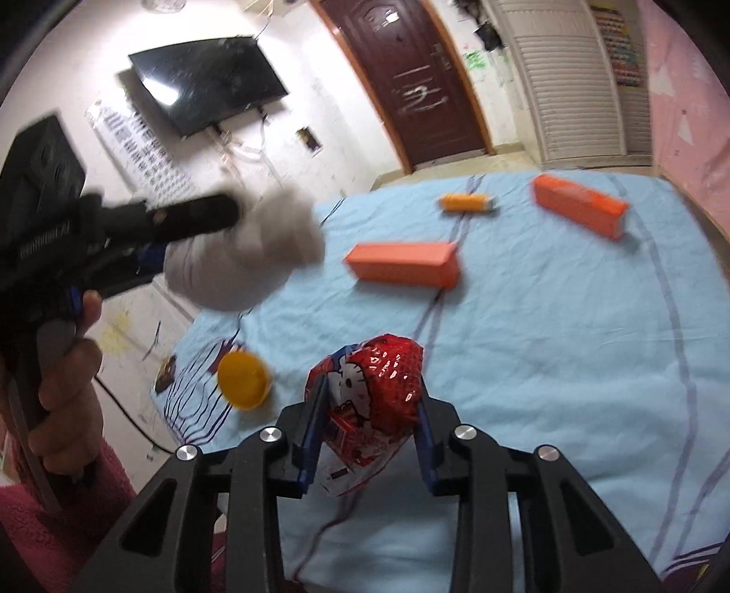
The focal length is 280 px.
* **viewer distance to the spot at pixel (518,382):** 12.3 cm
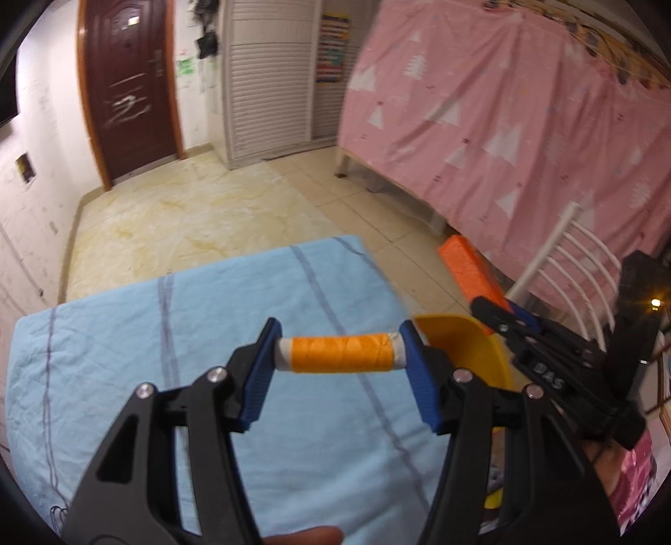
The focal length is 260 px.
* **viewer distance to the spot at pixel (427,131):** 121.5 cm
